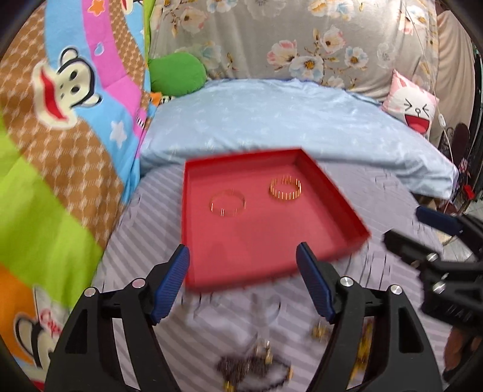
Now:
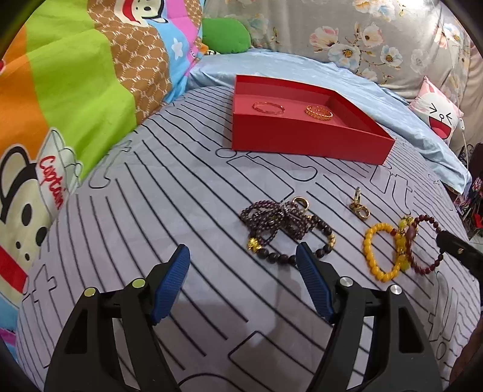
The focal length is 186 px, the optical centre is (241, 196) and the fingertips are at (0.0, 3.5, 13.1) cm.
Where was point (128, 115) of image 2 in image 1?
[91, 251]
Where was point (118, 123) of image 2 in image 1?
[86, 262]
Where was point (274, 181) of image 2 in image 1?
[239, 332]
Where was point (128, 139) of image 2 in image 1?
[101, 277]
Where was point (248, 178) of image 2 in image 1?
[216, 335]
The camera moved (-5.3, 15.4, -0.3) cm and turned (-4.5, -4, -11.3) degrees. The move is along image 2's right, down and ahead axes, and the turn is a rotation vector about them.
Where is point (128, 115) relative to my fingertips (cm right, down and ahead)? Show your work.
Match in image 1: (91, 251)
Lens distortion: too large to triangulate
Depth ≈ 23.8 cm
Right of the camera ≈ -18.2 cm
Down from the camera ≈ -12.9 cm
Offset = (right, down, depth) - fingertips = (-18.2, -12.9, 23.8) - (0.0, 3.5, 13.1) = (-18.2, -16.4, 10.7) cm
Between the fingers? no
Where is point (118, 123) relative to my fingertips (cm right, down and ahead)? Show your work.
Match in image 1: (86, 262)
Lens distortion: too large to triangulate
Depth ≈ 22.3 cm
Right of the camera ≈ -18.8 cm
Down from the camera ≈ -11.1 cm
Offset = (right, down, depth) - fingertips = (-18.8, -11.1, 22.3) - (0.0, 3.5, 13.1) = (-18.8, -14.6, 9.2) cm
Between the fingers? no
